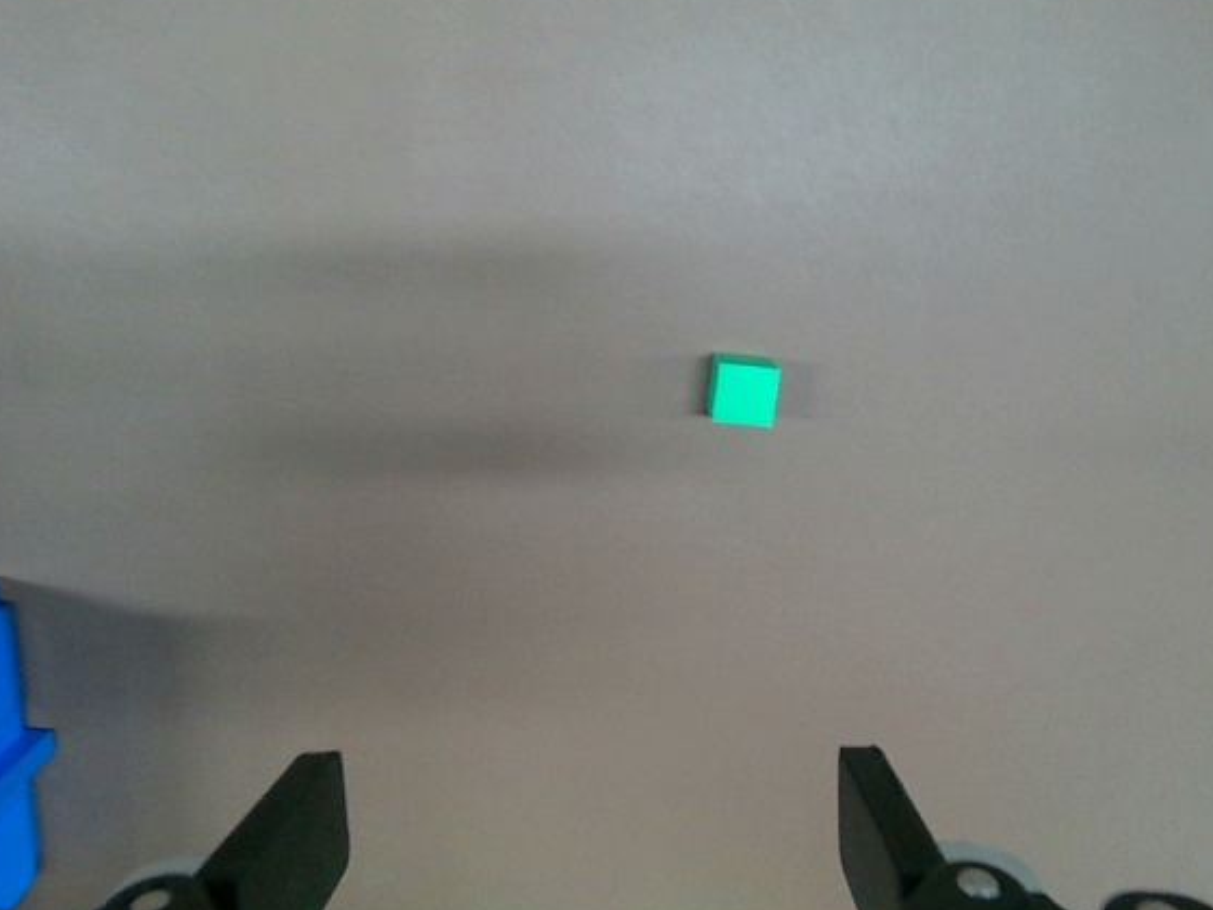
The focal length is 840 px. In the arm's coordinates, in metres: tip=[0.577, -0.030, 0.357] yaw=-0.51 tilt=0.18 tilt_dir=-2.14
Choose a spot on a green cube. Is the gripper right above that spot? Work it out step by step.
Green cube: at (744, 391)
Where the gripper would land: (630, 380)
Gap right in the picture ≈ 0.066 m
Gap up in the picture ≈ -0.001 m
Picture right, in the arm's axes = (cos(yaw), sin(yaw)) = (cos(-0.51), sin(-0.51)) = (0.873, -0.488)
Picture up, in the arm's axes = (-sin(yaw), cos(yaw)) = (0.488, 0.873)
Move = gap right × picture right + gap up × picture up = 0.066 × (0.873, -0.488) + (-0.001) × (0.488, 0.873) = (0.057, -0.033) m
New position = tip + move = (0.577, -0.030) + (0.057, -0.033) = (0.634, -0.063) m
Length of the move = √(0.057² + (-0.033)²) = 0.066 m
Lined up (within 0.02 m)? 0.066 ≥ 0.02, so no
